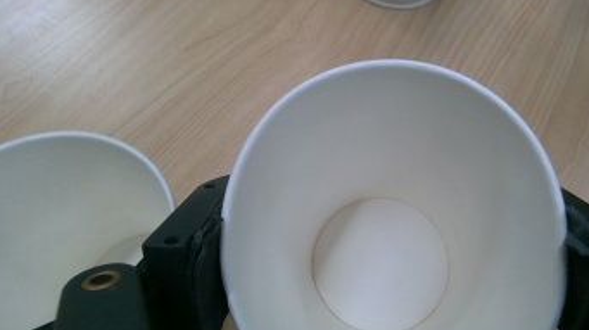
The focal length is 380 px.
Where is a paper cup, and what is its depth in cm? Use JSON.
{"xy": [394, 234], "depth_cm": 13.4}
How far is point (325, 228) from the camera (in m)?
0.137
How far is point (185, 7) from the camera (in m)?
0.246
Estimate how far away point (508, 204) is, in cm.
9.0
